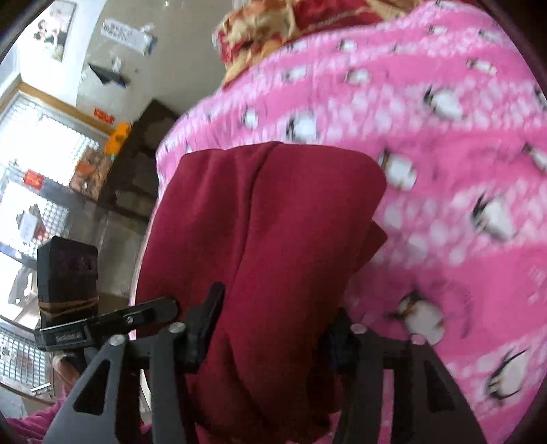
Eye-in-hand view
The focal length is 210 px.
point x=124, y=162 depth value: 4.1 ft.
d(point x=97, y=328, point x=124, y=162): 5.2 ft.
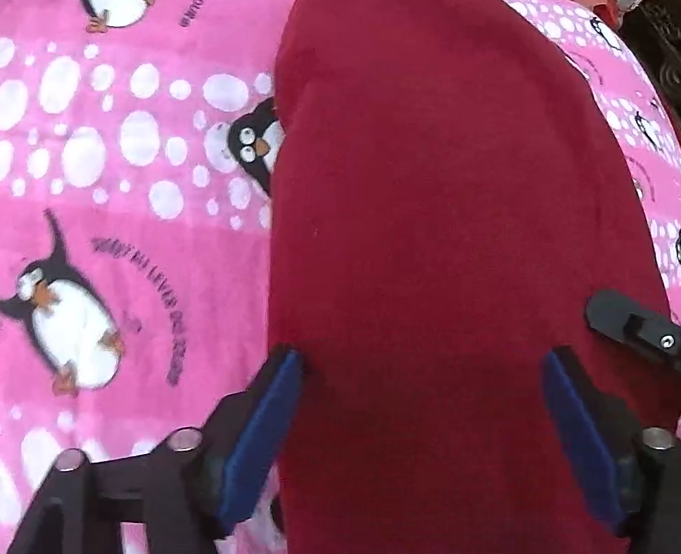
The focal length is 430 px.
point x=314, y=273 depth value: 0.4 ft.
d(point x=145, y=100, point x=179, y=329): 0.3 ft.
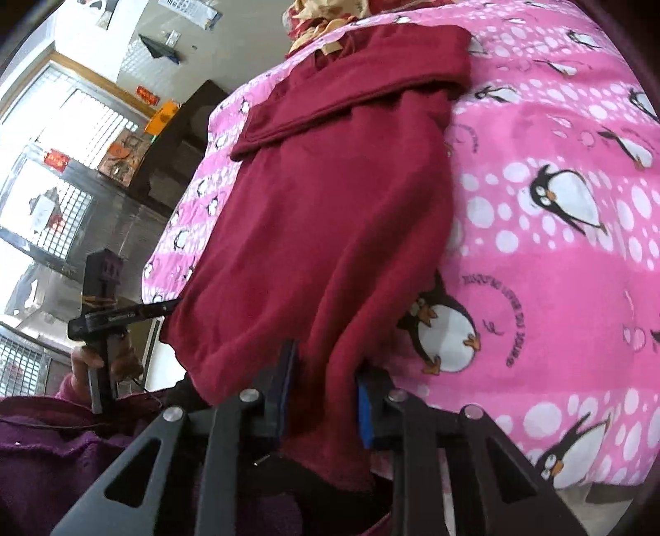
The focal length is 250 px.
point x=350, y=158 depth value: 0.7 ft.
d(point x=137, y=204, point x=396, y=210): 8.4 ft.
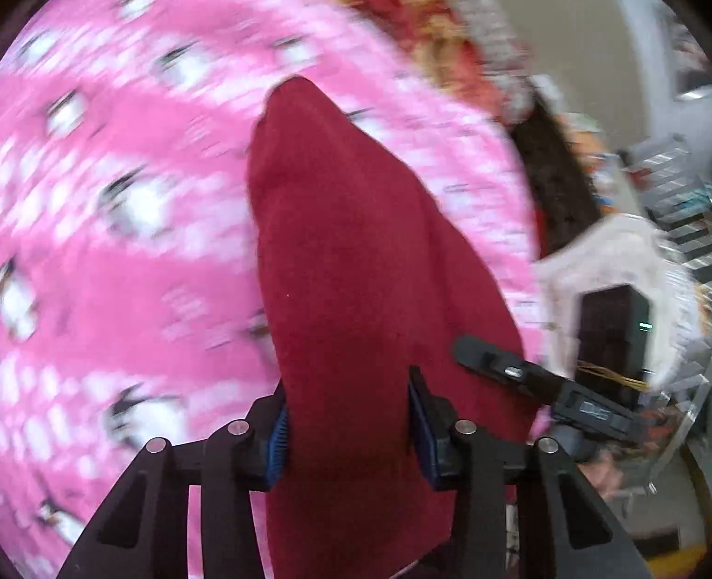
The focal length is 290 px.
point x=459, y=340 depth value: 0.5 ft.
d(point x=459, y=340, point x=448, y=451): 0.3 ft.
